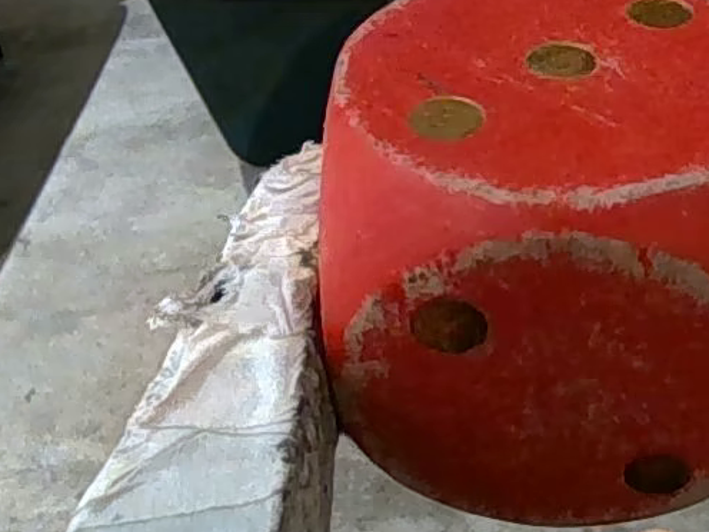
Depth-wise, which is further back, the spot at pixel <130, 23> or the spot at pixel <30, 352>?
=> The spot at pixel <130, 23>.
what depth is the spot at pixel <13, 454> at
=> 1.015 m.
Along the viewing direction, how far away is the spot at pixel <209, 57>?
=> 1.184 m.
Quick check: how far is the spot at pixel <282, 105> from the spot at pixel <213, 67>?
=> 0.101 m.
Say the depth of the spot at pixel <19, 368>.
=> 1.111 m.
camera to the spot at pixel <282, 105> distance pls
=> 1.237 m.
